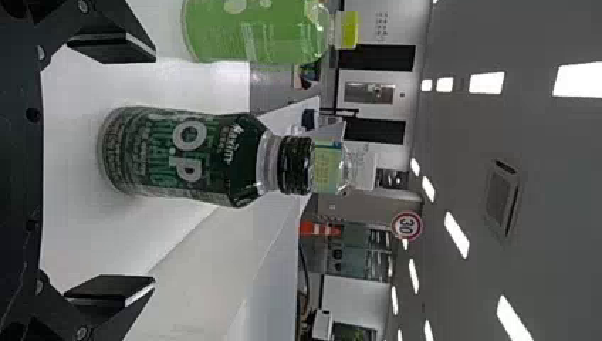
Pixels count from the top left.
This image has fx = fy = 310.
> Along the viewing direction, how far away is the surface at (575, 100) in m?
2.6 m.
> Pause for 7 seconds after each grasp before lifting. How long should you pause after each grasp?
7 seconds.
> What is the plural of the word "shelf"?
The plural of "shelf" is "shelves".
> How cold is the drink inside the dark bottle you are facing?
I can't tell the drink's temperature from a photo.
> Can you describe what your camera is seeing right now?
Turned on its side, the view shows drink bottles on a white table between black gripper fingers, with a large indoor room and ceiling lights behind.
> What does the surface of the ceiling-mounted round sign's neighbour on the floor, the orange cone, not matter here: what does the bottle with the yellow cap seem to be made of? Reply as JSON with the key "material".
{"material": "plastic"}
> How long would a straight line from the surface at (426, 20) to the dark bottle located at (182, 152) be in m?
10.9 m.
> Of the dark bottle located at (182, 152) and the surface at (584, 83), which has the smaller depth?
The dark bottle located at (182, 152).
